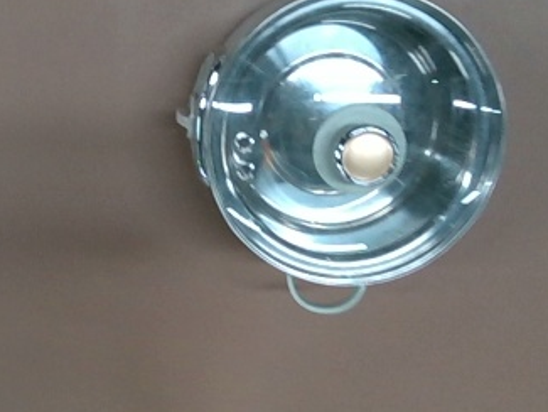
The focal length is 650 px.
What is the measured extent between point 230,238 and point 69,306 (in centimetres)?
18.8

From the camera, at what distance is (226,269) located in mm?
685

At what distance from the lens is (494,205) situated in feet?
2.26

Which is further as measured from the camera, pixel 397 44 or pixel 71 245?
pixel 71 245

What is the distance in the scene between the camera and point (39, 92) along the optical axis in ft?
2.04

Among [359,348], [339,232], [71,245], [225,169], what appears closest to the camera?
[225,169]

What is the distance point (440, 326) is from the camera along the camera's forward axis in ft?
2.36

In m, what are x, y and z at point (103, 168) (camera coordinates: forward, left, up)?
(0.647, 0.173, 0.038)

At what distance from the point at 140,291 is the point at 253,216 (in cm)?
17.9

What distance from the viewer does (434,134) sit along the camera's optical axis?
23.70 inches

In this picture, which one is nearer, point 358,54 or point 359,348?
point 358,54

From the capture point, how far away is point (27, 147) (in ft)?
2.08

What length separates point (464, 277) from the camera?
27.83 inches

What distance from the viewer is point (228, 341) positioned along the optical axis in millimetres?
708

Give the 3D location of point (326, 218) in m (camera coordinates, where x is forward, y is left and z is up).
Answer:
(0.614, -0.047, -0.012)

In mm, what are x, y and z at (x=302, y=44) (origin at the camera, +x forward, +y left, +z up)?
(575, -24, 141)

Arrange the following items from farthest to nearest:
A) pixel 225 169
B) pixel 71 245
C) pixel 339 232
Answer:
pixel 71 245 → pixel 339 232 → pixel 225 169

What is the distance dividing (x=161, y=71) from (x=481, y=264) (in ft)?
1.26

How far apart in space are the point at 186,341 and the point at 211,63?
0.30 metres

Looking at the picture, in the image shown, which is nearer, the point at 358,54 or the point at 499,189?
the point at 358,54

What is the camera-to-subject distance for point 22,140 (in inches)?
24.91

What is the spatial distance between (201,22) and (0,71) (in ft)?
0.66

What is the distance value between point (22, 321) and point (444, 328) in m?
0.46
